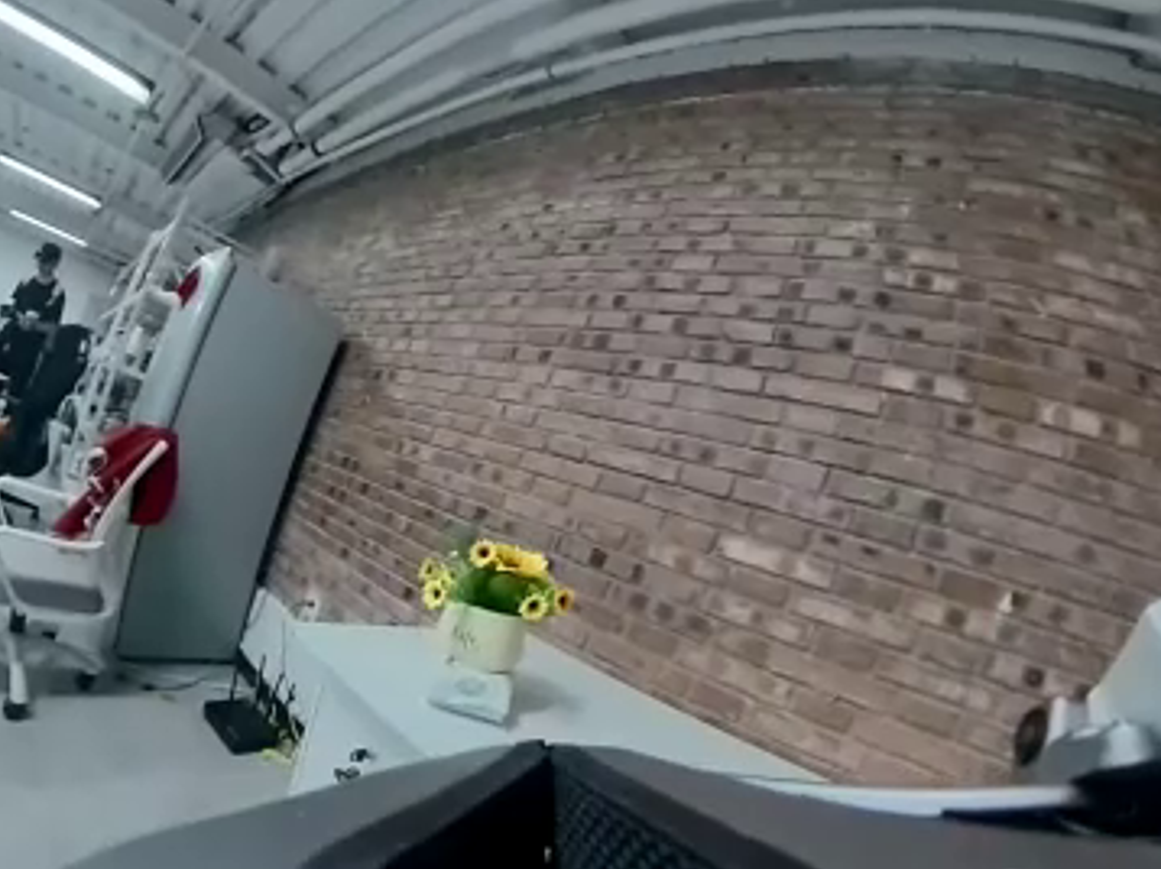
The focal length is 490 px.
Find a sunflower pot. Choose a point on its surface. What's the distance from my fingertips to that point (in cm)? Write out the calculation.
Where the fingertips would meet: pixel (571, 731), depth ~ 11.0 cm
Sunflower pot: pixel (488, 640), depth ~ 64.0 cm
Ahead = object depth - fingertip depth = 64.0 - 11.0 = 53.0 cm
Right of the fingertips ~ -7.4 cm
Down from the fingertips ~ 12.6 cm
Total distance = sqrt(ahead**2 + right**2 + down**2) = sqrt(53.0**2 + (-7.4)**2 + 12.6**2) = 55.0 cm
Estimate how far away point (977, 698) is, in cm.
65.1
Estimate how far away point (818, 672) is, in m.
0.814
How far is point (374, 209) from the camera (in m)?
2.122
